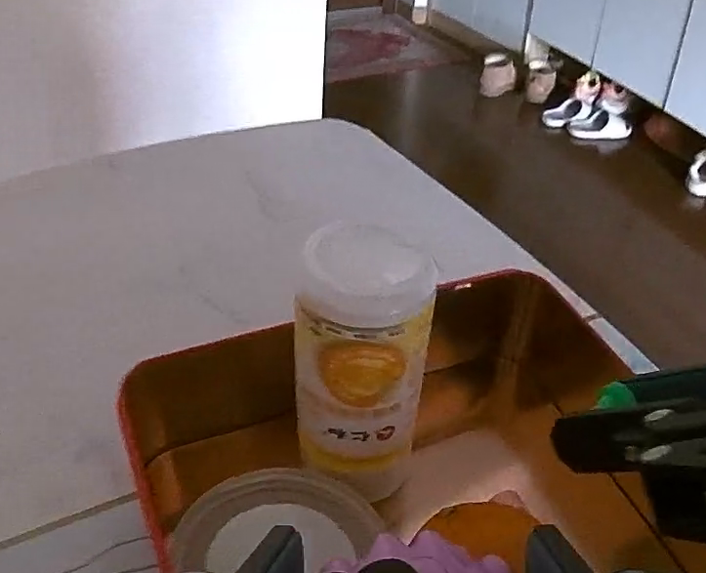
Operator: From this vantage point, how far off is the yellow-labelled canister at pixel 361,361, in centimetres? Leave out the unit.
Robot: 22.9
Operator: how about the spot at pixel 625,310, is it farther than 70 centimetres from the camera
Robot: yes
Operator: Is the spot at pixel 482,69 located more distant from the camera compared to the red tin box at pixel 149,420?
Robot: yes
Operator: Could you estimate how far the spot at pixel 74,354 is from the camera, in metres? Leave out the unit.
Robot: 0.352
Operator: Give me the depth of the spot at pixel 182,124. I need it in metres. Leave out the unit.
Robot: 1.240
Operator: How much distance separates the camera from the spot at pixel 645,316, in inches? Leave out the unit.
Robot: 62.8
